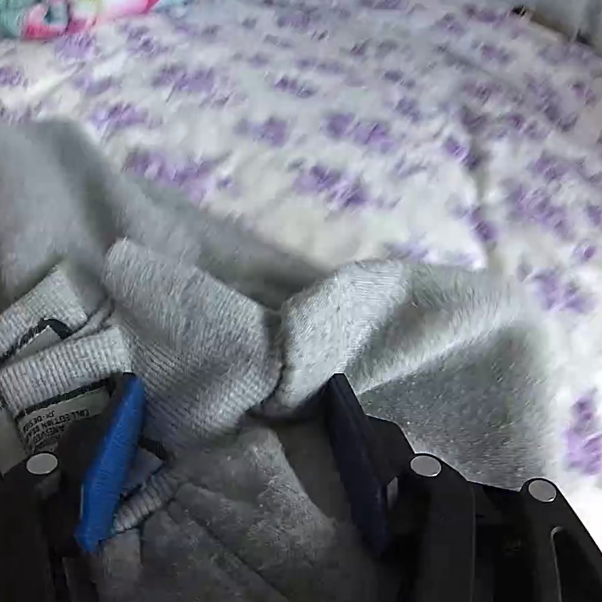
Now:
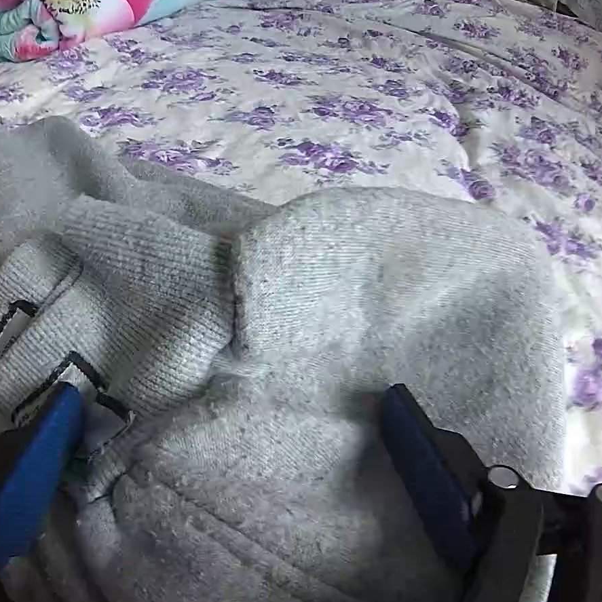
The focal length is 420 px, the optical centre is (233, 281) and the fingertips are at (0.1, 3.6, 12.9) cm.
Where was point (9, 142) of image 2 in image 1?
[20, 149]
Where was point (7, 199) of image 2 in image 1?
[20, 216]
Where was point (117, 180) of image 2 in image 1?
[134, 208]
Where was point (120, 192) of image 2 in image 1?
[138, 224]
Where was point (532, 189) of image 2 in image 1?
[535, 234]
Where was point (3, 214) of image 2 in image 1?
[15, 232]
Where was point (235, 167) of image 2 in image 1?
[246, 189]
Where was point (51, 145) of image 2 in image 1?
[62, 156]
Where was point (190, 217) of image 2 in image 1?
[207, 260]
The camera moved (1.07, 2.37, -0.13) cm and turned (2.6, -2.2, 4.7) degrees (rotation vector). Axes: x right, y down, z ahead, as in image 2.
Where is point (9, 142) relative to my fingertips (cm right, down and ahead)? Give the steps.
Same point in image 1: (20, 149)
Lens distortion: too large to triangulate
Depth ≈ 18.7 cm
Right of the camera ≈ -11.7 cm
Down from the camera ≈ -7.3 cm
Offset = (right, down, depth) - fingertips = (-11.7, -7.3, 18.7) - (0.1, 3.6, 12.9) = (-11.8, -10.9, 5.8) cm
Between the fingers? no
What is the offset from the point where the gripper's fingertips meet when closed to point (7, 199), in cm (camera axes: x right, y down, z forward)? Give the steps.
Same point in image 1: (20, 216)
Lens distortion: too large to triangulate
Depth ≈ 15.6 cm
Right of the camera ≈ -9.5 cm
Down from the camera ≈ -3.4 cm
Offset = (right, down, depth) - fingertips = (-9.5, -3.4, 15.6) - (0.1, 3.6, 12.9) = (-9.6, -7.0, 2.7) cm
Between the fingers? no
